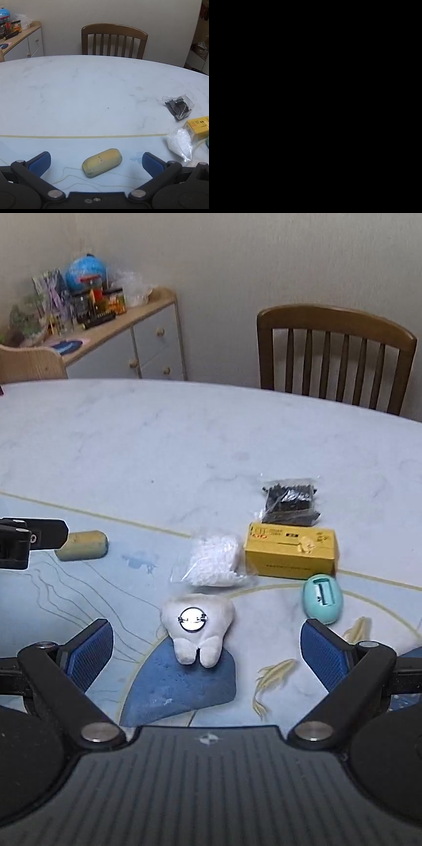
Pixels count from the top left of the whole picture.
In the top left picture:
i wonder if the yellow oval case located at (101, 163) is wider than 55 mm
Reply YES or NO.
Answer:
NO
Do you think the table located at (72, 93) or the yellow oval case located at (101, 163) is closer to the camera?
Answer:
That would be the yellow oval case.
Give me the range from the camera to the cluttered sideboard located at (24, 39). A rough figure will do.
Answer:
Roughly 564 mm.
